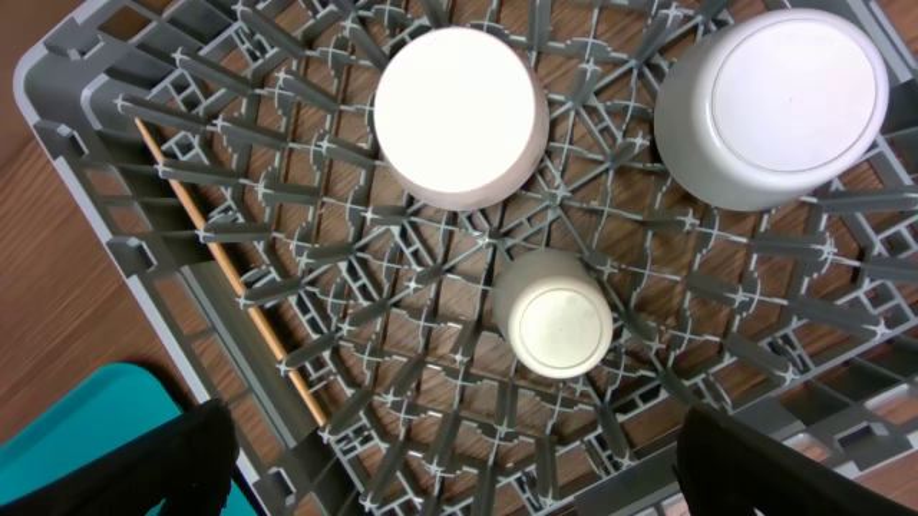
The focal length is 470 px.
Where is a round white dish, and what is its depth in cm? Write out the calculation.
Pixel: (459, 116)
Edges: (411, 42), (510, 194)
Size in the image = √((510 − 411)² + (194 − 42)²) = 181 px
Actual size ≈ 10.9 cm
Depth = focal length × actual size ÷ size in the image = 470 × 10.9 ÷ 181 = 28.3 cm
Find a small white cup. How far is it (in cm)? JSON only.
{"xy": [552, 323], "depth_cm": 25.4}
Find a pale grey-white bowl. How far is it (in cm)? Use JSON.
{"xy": [776, 106], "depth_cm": 24.6}
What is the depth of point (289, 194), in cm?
36.1
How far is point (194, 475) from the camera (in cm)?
8.2
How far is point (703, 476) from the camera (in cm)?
8.6
